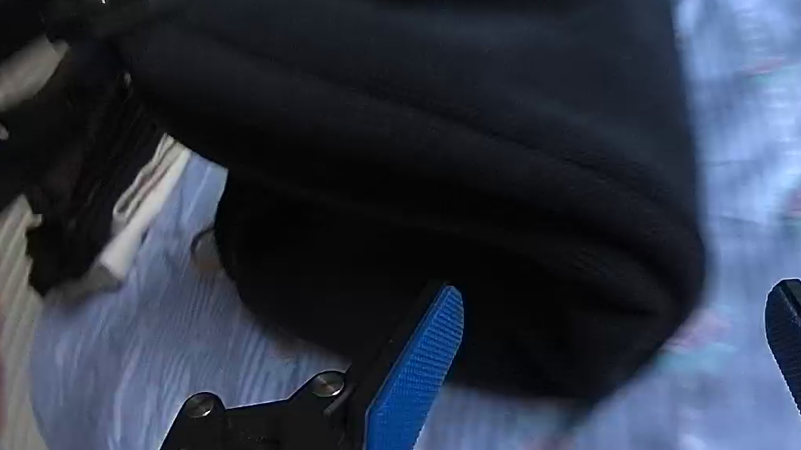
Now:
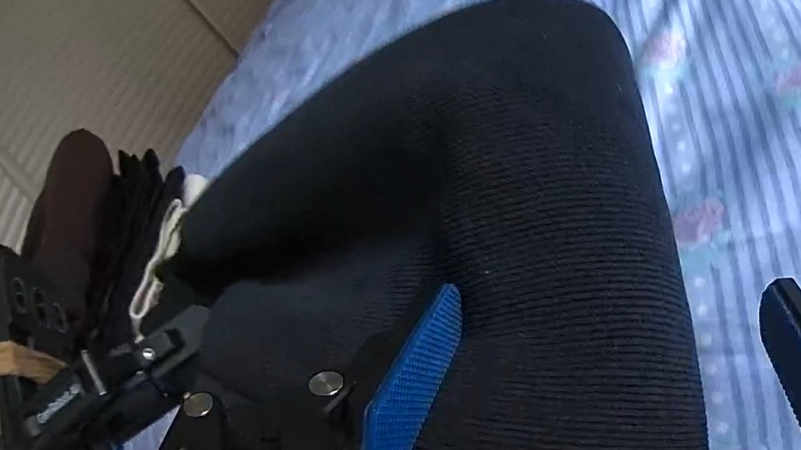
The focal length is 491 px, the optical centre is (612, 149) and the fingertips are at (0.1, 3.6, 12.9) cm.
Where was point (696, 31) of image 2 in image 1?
[693, 27]
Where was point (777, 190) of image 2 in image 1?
[738, 134]
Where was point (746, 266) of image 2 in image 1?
[710, 181]
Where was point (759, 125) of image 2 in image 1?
[730, 92]
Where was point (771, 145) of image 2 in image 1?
[737, 105]
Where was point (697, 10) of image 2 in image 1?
[694, 14]
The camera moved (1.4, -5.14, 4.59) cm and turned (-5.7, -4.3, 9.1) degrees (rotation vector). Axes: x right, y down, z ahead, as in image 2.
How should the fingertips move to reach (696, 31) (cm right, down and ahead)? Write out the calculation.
Same point in image 1: (693, 27)
Lens distortion: small
With the camera's turn undone = (693, 27) rotated by (5.7, 4.3, -9.1) degrees = (709, -43)
Disparity in y = -43 - 31 = -74 px
Pixels from centre = -43 - 149 = -192 px
Depth = (focal length × move down - pixels from centre × move ahead) / disparity = (491 × (-5.14) - (-192) × 4.59) / (-74) = (-2523.74 - (-881.28)) / (-74) = -1642.46 / (-74) = 22.2 cm
Right of the camera ≈ 3.9 cm
Down from the camera ≈ -5.5 cm
From the fingertips = (right, down, depth) - fingertips = (3.9, -5.5, 22.2) - (0.1, 3.6, 12.9) = (3.8, -9.1, 9.3) cm
Would the fingertips close on that exact spot? no
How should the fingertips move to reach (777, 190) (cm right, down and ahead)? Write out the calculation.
Same point in image 1: (738, 134)
Lens distortion: small
With the camera's turn undone = (738, 134) rotated by (5.7, 4.3, -9.1) degrees = (771, 61)
Disparity in y = 61 - 190 = -129 px
Pixels from centre = 61 - 149 = -88 px
Depth = (focal length × move down - pixels from centre × move ahead) / disparity = (491 × (-5.14) - (-88) × 4.59) / (-129) = (-2523.74 - (-403.92)) / (-129) = -2119.82 / (-129) = 16.4 cm
Right of the camera ≈ 5.7 cm
Down from the camera ≈ 1.4 cm
From the fingertips = (right, down, depth) - fingertips = (5.7, 1.4, 16.4) - (0.1, 3.6, 12.9) = (5.6, -2.2, 3.5) cm
Would the fingertips close on that exact spot? no
